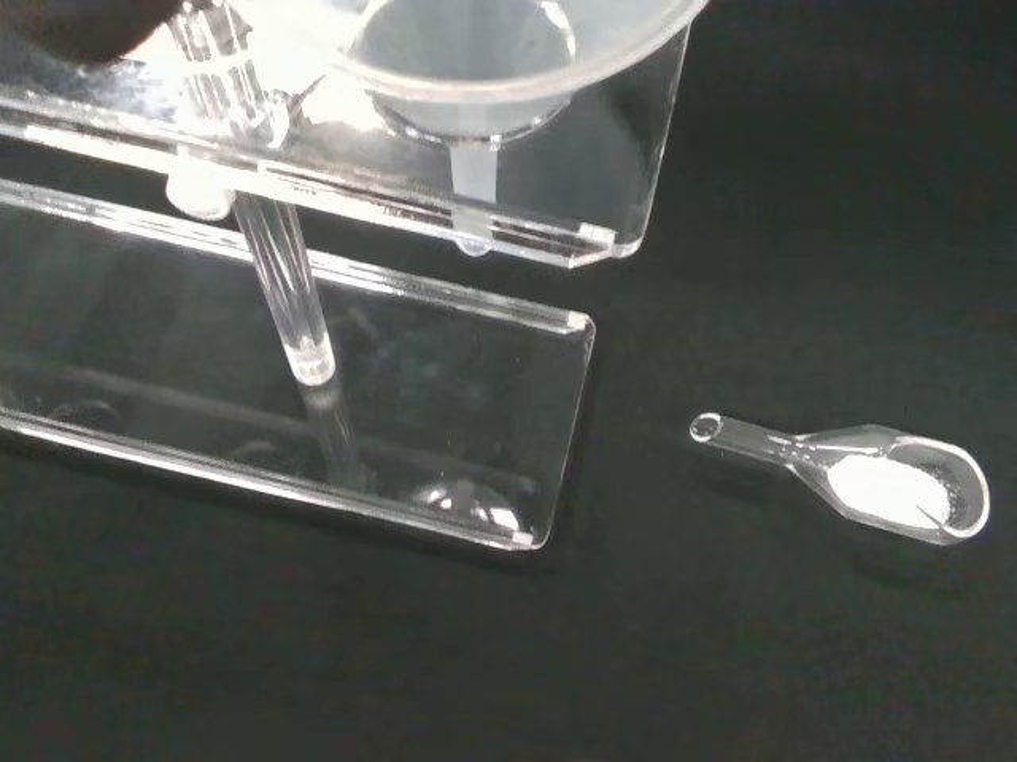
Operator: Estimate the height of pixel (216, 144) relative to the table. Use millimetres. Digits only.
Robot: 178
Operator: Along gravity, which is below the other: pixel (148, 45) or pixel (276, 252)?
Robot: pixel (276, 252)
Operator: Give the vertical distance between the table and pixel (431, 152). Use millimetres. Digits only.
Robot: 181
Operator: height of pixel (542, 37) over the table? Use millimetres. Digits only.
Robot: 187
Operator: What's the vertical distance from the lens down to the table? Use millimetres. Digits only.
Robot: 335
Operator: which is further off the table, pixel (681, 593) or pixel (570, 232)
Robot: pixel (570, 232)
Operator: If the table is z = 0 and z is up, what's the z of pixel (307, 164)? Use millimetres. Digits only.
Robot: 179
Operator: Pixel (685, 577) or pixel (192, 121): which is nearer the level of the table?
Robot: pixel (685, 577)
